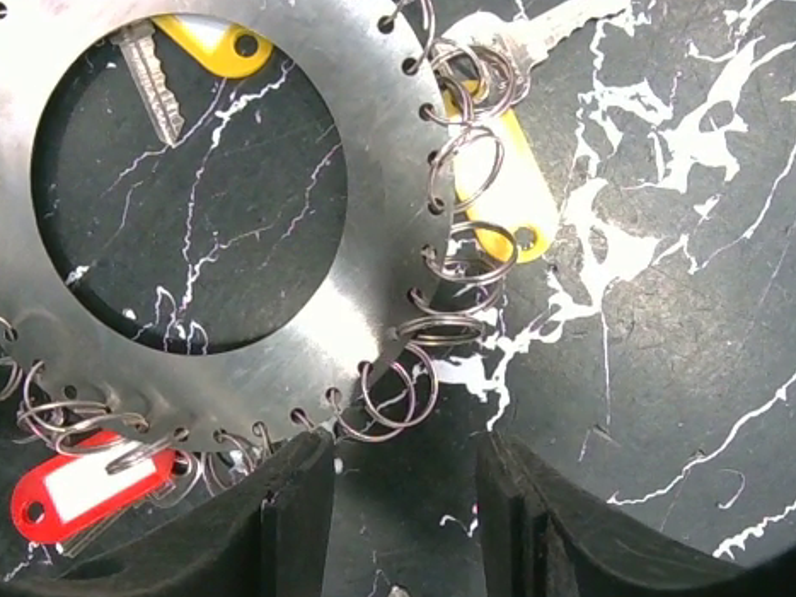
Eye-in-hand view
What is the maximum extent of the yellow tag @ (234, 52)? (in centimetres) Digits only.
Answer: 2.8
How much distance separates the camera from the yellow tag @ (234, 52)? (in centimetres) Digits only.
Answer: 17.0
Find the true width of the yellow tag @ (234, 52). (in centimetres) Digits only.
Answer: 1.1
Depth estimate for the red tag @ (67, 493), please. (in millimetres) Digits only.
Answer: 184
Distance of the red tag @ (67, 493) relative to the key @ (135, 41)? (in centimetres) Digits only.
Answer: 12.3
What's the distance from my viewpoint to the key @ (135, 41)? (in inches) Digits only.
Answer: 6.8
